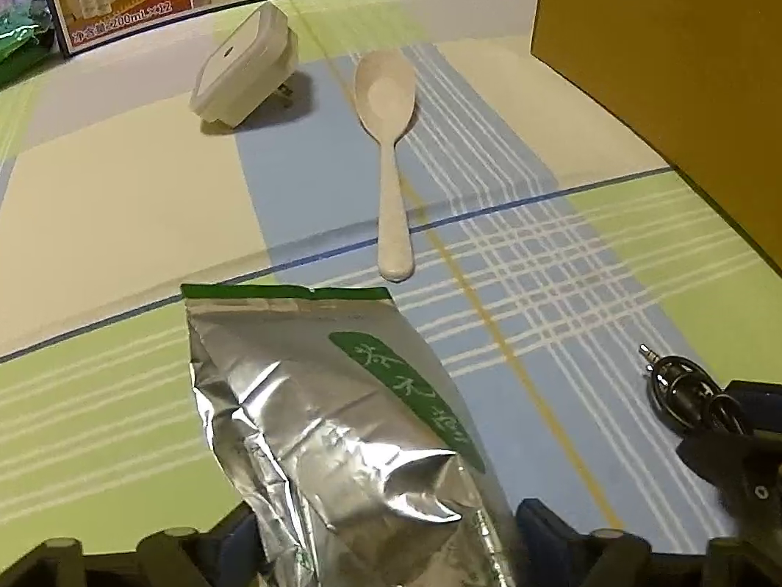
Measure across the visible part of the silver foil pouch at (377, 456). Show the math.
Real size ≈ 6.0 cm
Edge pixels: (244, 502), (471, 425)
Apparent size = √((471 − 244)² + (502 − 425)²) = 240 px
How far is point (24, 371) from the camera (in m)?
0.19
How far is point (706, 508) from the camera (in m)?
0.17
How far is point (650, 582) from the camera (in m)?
0.09
